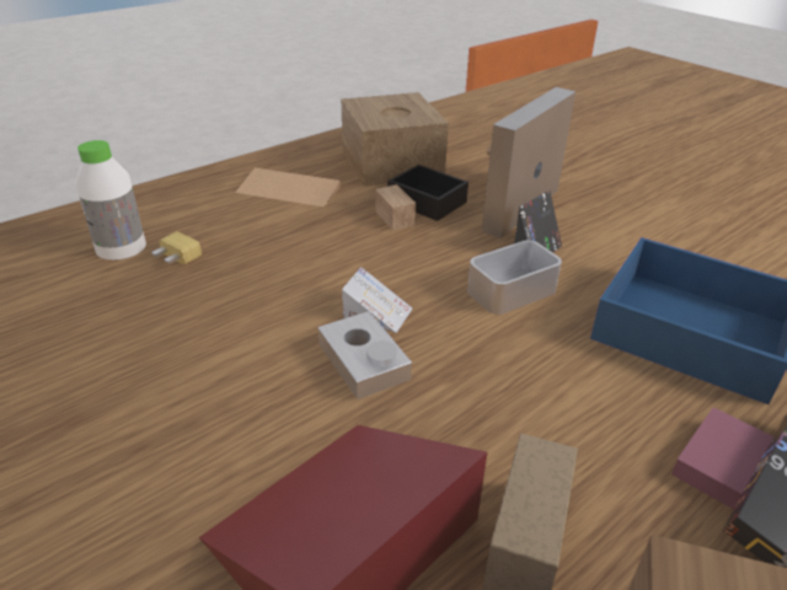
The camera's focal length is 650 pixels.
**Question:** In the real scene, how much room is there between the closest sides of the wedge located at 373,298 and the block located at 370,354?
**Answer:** about 5 millimetres

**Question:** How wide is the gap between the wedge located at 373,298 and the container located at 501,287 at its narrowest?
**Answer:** about 63 millimetres

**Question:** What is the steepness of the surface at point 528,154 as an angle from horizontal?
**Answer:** about 90 deg

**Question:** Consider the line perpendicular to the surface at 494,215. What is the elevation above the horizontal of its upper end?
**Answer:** about 0 deg

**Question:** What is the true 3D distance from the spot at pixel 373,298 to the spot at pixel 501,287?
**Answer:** about 122 millimetres

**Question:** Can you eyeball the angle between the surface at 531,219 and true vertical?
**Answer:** about 25 deg

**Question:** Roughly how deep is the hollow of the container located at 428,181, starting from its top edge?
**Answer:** about 26 millimetres

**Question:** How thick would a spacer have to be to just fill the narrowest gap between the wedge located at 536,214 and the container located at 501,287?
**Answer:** about 11 millimetres

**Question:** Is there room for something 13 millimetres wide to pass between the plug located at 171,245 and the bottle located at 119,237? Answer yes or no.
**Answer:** yes

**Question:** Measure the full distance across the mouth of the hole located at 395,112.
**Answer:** about 41 millimetres

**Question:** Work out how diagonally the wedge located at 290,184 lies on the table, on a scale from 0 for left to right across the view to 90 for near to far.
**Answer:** about 17 deg

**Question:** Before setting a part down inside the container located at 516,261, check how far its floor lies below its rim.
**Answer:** about 34 millimetres

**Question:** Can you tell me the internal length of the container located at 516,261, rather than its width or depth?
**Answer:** about 80 millimetres

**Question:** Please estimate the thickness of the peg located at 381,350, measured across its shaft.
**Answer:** about 26 millimetres

